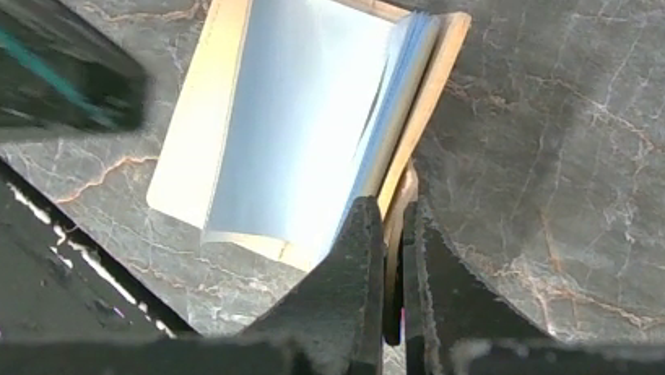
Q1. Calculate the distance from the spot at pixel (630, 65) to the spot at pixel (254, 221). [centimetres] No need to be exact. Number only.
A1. 15

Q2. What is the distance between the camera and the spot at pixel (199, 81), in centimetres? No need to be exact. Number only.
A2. 28

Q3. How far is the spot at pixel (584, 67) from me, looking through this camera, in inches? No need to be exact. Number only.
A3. 9

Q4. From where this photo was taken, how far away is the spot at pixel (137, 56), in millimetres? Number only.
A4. 302

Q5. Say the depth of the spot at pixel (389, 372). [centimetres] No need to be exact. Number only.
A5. 8

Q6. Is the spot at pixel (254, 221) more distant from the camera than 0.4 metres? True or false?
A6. false

